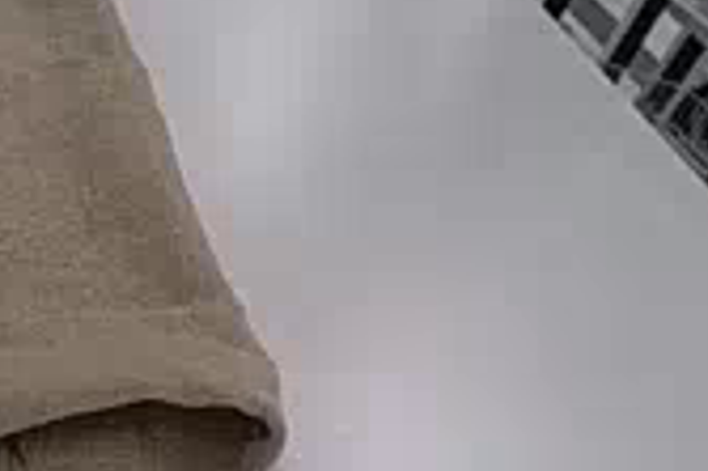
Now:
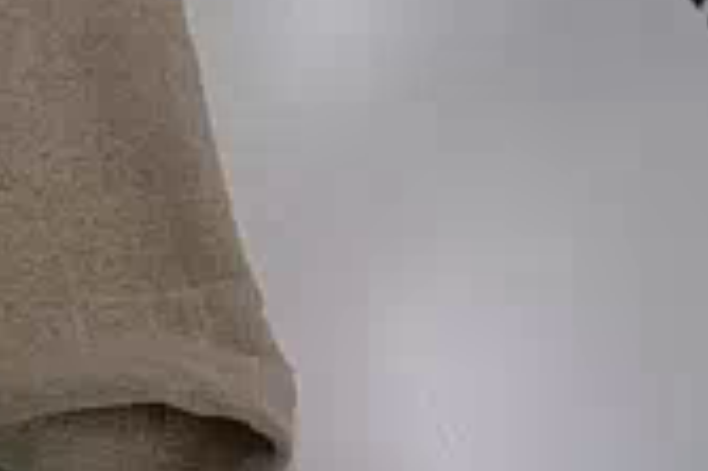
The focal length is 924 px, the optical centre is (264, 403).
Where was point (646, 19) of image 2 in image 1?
[566, 91]
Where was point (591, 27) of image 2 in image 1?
[518, 100]
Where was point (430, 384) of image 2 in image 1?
[409, 414]
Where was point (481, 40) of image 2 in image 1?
[419, 114]
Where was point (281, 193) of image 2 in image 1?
[253, 252]
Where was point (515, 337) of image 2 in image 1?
[482, 369]
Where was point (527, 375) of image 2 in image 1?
[498, 402]
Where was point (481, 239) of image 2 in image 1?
[440, 285]
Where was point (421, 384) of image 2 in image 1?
[401, 414]
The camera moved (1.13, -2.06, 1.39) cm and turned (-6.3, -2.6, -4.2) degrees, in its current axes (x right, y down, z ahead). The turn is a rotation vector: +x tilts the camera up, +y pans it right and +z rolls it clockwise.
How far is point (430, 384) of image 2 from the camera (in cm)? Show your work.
In image 1: (409, 414)
Lens distortion: small
Corrected for the turn = (409, 414) rotated by (6.3, 2.6, 4.2) degrees = (456, 324)
Shift in y = 324 − 384 = -60 px
Pixels from centre = 324 − 403 = -79 px
Depth = (focal length × move down − pixels from centre × move ahead) ÷ shift = (924 × (-2.06) − (-79) × 1.39) ÷ (-60) = (-1903.44 − (-109.81)) ÷ (-60) = -1793.63 ÷ (-60) = 29.9 cm
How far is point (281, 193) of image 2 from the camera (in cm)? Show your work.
In image 1: (253, 252)
Lens distortion: small
Corrected for the turn = (253, 252) rotated by (6.3, 2.6, 4.2) degrees = (310, 146)
Shift in y = 146 − 193 = -47 px
Pixels from centre = 146 − 403 = -257 px
Depth = (focal length × move down − pixels from centre × move ahead) ÷ shift = (924 × (-2.06) − (-257) × 1.39) ÷ (-47) = (-1903.44 − (-357.23)) ÷ (-47) = -1546.21 ÷ (-47) = 32.9 cm
